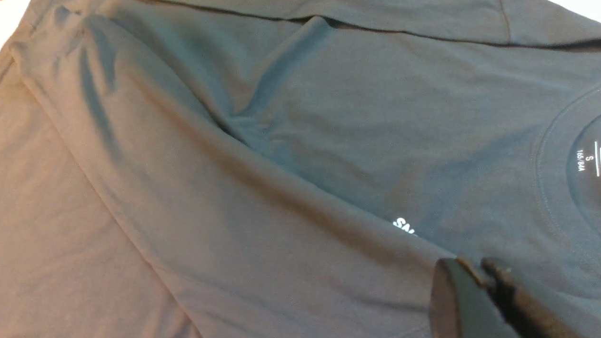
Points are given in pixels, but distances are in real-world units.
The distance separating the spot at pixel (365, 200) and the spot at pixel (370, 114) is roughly 85 millimetres.
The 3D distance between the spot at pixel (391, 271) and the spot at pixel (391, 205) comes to 54 millimetres.
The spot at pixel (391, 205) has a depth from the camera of 347 millimetres.
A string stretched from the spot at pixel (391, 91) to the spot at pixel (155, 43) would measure 256 millimetres.
